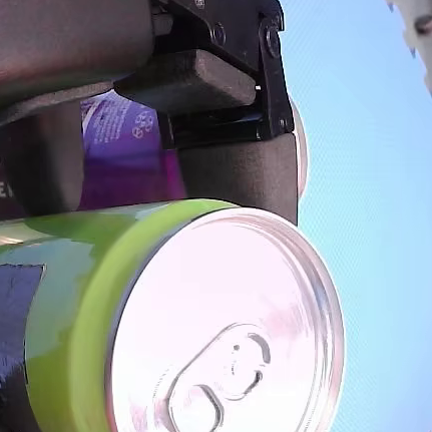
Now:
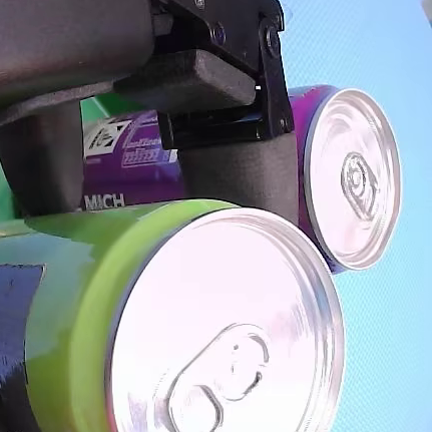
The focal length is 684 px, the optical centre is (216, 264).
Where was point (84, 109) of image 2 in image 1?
hidden
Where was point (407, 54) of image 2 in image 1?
[363, 39]
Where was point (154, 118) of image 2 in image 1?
hidden
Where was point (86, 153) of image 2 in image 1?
hidden
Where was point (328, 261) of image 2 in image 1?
hidden
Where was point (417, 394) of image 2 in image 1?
[379, 380]
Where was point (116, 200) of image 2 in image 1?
hidden
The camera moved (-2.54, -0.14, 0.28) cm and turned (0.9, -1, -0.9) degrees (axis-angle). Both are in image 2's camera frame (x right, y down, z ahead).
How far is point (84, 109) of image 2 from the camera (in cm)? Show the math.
Same point in image 1: hidden, so can't triangulate
Depth ≈ 28.7 cm
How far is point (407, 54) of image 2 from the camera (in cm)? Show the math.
Same point in image 1: (363, 39)
Lens distortion: too large to triangulate
Depth ≈ 51.0 cm
